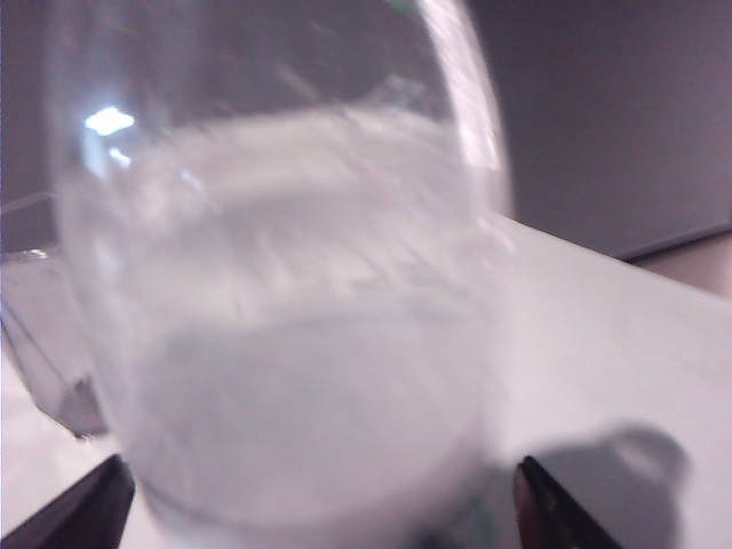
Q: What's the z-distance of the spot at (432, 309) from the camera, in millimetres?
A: about 315 millimetres
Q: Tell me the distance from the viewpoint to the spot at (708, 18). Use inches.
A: about 60.2 inches
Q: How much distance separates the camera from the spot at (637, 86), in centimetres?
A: about 153.2 centimetres
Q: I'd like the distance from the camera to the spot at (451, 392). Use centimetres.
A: about 26.6 centimetres
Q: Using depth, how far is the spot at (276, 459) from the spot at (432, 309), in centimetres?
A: about 13.3 centimetres
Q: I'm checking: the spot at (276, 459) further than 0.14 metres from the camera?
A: yes
